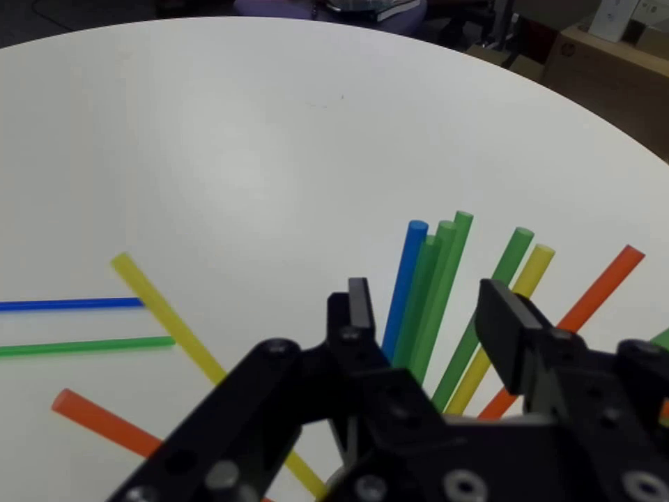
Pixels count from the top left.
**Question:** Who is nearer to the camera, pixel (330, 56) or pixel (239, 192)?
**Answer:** Pixel (239, 192).

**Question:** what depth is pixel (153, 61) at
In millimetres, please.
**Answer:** 729 mm.

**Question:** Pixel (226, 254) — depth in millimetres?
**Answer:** 490 mm.

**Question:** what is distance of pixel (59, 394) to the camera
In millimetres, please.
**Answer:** 384 mm.

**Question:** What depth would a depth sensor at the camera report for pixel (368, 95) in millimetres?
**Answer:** 700 mm.

